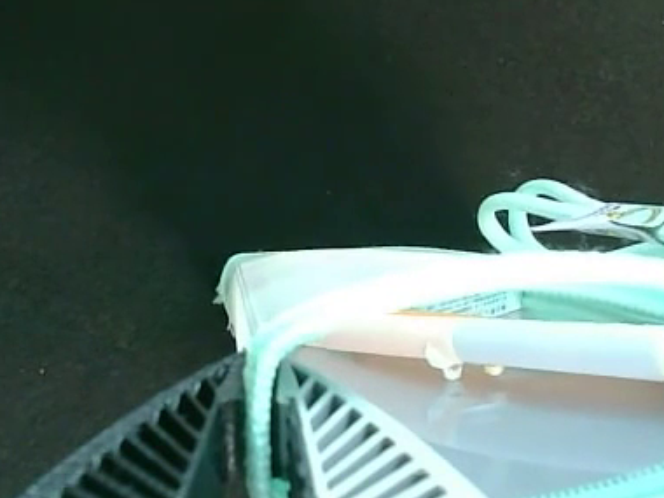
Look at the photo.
Tell me how far into the scene the white marker seen at 554,353 sits, measured from the camera. (Unit: millimeters)
135

Work out which of the surface at 135,292 and the surface at 546,273 is closer to the camera.
surface at 546,273

what is distance of the surface at 359,42 to the camera
(Unit: millimeters)
275

Give the depth of the surface at 42,289 relative to the camera. (Unit: millimeters)
259

I want the one farther from the camera, the surface at 124,275 or the surface at 255,381.
surface at 124,275

In this picture, how far from the camera is the surface at 51,257? (Unit: millimeters)
260

